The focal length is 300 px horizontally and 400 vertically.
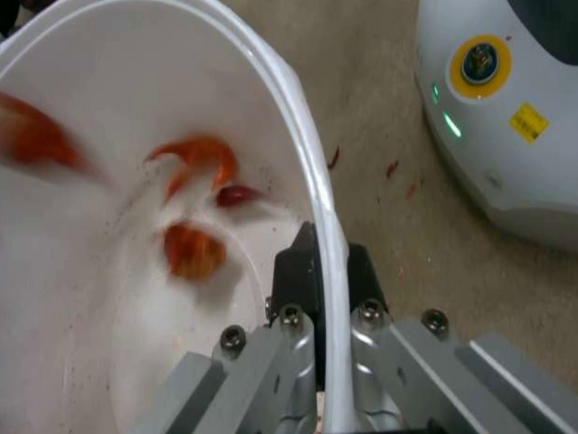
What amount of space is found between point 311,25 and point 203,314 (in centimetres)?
97.0

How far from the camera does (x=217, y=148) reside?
0.191m

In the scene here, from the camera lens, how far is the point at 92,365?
0.201 m

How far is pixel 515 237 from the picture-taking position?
63.5cm

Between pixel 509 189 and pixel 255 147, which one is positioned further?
pixel 509 189

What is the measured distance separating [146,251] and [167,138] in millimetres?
60

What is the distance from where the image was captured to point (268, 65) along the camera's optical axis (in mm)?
126

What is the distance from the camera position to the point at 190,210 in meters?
0.207

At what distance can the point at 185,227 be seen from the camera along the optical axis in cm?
20.7

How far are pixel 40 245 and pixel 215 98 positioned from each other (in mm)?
132

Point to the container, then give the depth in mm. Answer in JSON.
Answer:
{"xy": [49, 315], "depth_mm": 196}

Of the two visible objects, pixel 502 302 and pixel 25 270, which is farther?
pixel 502 302

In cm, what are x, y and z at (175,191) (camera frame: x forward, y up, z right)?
(20.8, 1.3, -7.7)

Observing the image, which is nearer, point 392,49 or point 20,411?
point 20,411

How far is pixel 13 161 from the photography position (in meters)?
0.169

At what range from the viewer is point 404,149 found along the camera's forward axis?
78.1cm

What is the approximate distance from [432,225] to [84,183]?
70.4 centimetres

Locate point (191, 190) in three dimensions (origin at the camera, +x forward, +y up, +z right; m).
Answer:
(0.205, 0.013, -0.065)
